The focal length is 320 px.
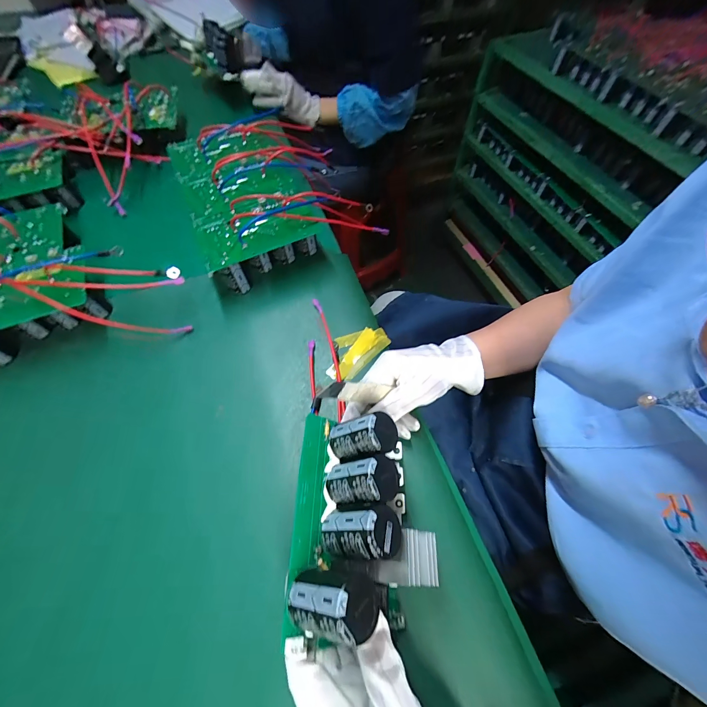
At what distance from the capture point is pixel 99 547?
0.30 meters

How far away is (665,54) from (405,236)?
35.83 inches

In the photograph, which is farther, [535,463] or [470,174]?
[470,174]

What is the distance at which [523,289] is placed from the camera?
1131 millimetres

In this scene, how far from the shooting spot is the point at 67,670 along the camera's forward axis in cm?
26.3

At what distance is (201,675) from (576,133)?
1.24m

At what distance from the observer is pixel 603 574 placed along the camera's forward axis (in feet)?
0.80

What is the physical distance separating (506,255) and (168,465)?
1.19 m

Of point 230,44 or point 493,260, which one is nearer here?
point 230,44

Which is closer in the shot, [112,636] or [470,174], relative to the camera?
[112,636]

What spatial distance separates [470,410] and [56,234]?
61.2 cm

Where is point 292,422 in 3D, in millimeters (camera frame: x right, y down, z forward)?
(-69, 77, 360)

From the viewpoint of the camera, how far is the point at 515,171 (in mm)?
990

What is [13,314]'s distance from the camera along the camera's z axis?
36.7cm

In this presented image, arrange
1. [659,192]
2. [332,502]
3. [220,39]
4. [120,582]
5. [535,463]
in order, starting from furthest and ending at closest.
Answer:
1. [659,192]
2. [220,39]
3. [535,463]
4. [120,582]
5. [332,502]

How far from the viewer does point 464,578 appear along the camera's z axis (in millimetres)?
286

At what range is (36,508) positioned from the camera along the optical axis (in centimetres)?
29.9

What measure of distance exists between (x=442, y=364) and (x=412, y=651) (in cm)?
23.8

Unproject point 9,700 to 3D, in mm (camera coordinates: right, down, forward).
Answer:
(-268, 271, 249)

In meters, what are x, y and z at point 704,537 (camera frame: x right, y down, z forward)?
(0.203, 0.106, 0.185)

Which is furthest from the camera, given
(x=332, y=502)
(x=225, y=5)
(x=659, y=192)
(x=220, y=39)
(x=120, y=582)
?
(x=225, y=5)

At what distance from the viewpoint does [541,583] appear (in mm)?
361

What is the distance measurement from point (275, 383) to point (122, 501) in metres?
0.19
